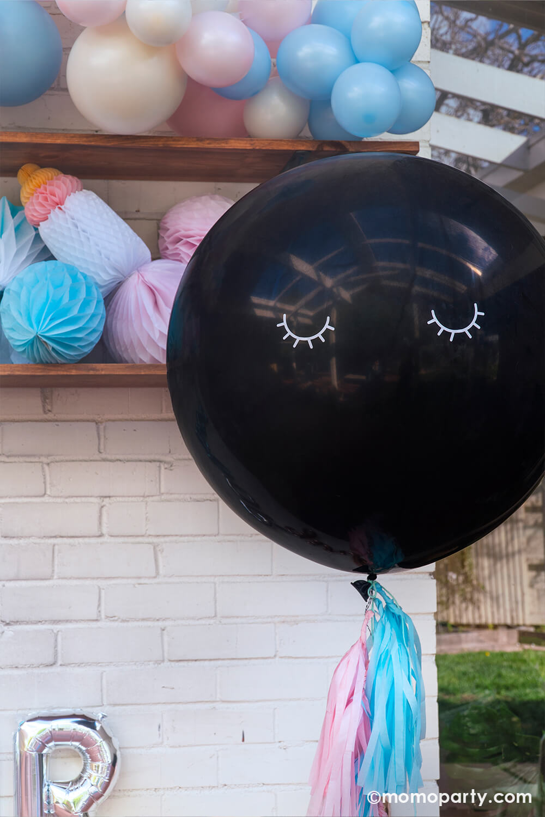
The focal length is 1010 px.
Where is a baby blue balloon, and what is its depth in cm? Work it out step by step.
Location: (313, 60)
Edges: (286, 86), (340, 34)
Span in the image = √((340 − 286)² + (86 − 34)²) = 75 px
Actual span ≈ 13.2 cm
Depth = focal length × actual span ÷ span in the image = 1010 × 13.2 ÷ 75 = 177.8 cm
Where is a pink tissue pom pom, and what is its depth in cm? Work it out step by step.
Location: (143, 313)
Edges: (123, 362), (163, 260)
Span in the image = √((163 − 123)² + (362 − 260)²) = 110 px
Actual span ≈ 19.4 cm
Depth = focal length × actual span ÷ span in the image = 1010 × 19.4 ÷ 110 = 178.1 cm
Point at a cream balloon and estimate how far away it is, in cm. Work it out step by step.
Location: (123, 80)
Edges: (70, 54), (177, 106)
Span in the image = √((177 − 70)² + (106 − 54)²) = 119 px
Actual span ≈ 20.3 cm
Depth = focal length × actual span ÷ span in the image = 1010 × 20.3 ÷ 119 = 172.3 cm
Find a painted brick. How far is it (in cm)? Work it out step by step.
Location: (218, 726)
Edges: (164, 728), (273, 725)
Span in the image = √((273 − 164)² + (728 − 725)²) = 109 px
Actual span ≈ 21.2 cm
Depth = focal length × actual span ÷ span in the image = 1010 × 21.2 ÷ 109 = 196.4 cm
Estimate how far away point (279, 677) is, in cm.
198.8
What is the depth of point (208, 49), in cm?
168.5
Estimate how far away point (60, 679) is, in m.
1.96
